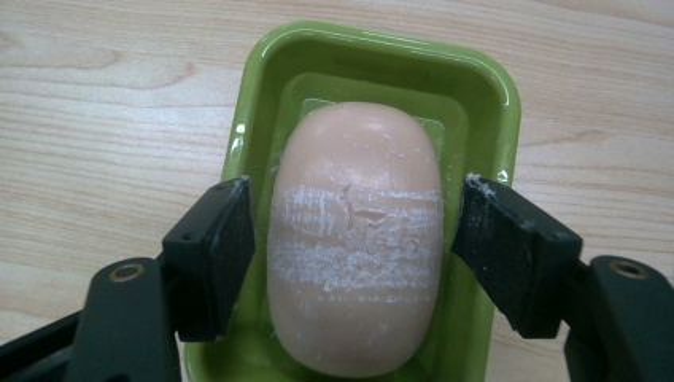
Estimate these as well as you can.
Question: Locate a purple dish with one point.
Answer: I don't see a purple dish.

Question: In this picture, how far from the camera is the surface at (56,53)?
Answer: 14.9 cm

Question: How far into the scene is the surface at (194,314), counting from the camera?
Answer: 6.2 cm

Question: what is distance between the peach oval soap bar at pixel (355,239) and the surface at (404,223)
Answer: 1.4 cm

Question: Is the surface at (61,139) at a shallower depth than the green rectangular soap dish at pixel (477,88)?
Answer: no

